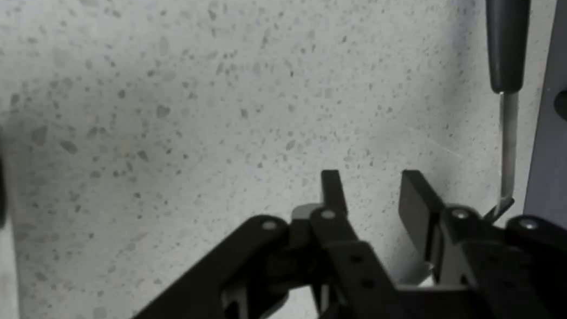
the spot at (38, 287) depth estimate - 0.128 m
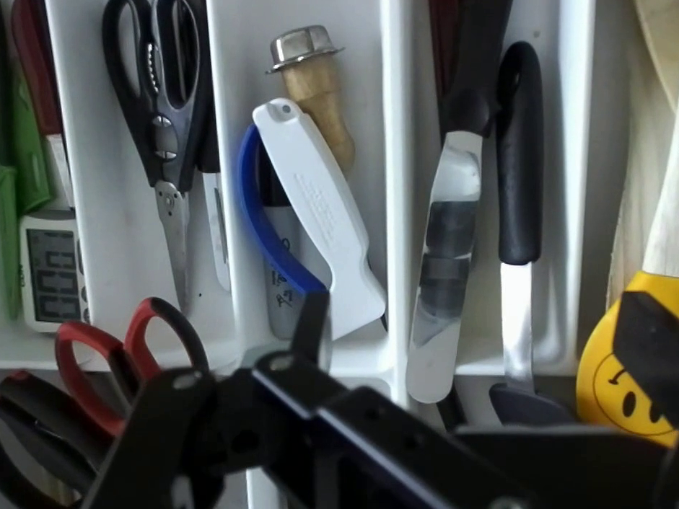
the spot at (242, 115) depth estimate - 0.304 m
